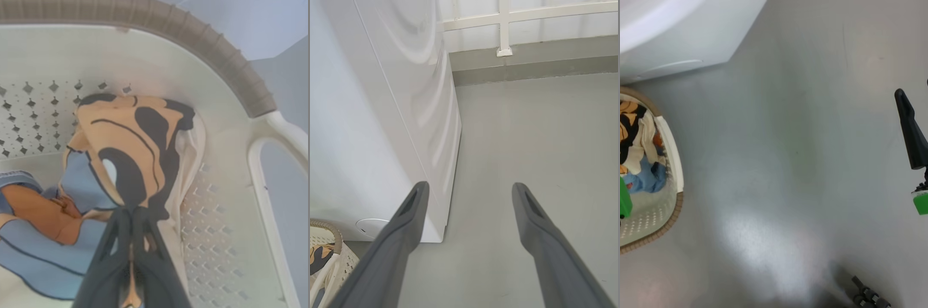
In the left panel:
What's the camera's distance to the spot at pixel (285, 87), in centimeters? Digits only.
30
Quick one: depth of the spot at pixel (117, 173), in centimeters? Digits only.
11
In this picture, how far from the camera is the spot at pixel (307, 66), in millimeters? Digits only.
321
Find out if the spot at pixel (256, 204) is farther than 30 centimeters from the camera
No
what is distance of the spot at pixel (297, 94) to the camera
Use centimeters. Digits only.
31
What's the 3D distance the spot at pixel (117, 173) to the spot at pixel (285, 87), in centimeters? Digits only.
26
